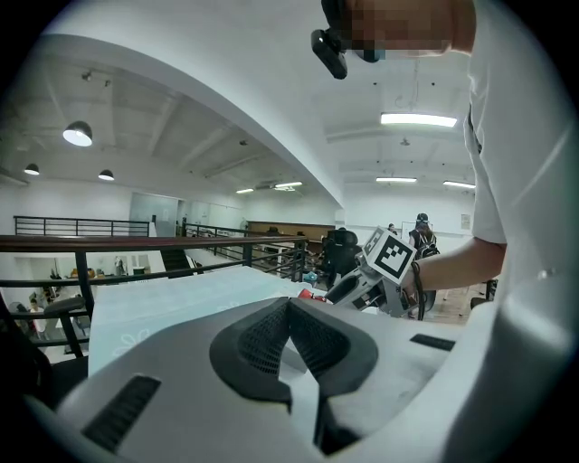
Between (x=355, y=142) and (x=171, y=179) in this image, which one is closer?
(x=355, y=142)

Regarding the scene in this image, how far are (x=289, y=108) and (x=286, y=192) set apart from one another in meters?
4.586

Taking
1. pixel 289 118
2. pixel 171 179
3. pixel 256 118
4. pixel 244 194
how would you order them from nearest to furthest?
pixel 256 118
pixel 289 118
pixel 171 179
pixel 244 194

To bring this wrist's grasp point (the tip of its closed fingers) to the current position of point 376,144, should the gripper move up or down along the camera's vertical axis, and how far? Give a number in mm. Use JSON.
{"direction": "up", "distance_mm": 2301}

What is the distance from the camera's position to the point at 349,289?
0.888 feet

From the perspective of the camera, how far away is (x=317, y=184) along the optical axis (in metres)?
2.995

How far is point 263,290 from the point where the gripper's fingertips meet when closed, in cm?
70.3

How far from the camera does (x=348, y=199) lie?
5181 mm

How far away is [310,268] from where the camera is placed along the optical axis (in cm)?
395.2

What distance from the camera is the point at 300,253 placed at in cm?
238.1

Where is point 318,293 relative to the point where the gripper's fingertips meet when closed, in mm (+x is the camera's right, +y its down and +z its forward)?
(182, 344, 683)

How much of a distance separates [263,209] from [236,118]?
573.4 centimetres

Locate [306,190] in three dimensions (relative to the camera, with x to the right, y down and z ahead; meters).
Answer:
(0.786, -1.755, 5.872)

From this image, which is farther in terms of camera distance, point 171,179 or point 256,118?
point 171,179

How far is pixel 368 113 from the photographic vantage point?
6.767 ft

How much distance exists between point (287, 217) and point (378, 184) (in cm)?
410.3

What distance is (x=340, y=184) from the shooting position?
14.986ft

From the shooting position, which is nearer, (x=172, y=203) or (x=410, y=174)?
(x=410, y=174)

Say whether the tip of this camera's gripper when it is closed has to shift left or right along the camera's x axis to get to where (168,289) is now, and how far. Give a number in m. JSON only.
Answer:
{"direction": "left", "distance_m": 0.617}

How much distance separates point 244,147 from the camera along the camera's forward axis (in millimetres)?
3719

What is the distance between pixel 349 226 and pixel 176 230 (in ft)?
25.390

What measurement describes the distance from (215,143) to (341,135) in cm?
356.9

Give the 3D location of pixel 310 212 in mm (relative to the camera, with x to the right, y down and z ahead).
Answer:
(967, -735, 5831)

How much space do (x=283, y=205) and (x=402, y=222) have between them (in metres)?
4.987

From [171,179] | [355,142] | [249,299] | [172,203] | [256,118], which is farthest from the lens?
[172,203]

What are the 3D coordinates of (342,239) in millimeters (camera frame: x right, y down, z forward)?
(622, 108, 1507)

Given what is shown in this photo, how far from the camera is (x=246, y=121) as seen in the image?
1144mm
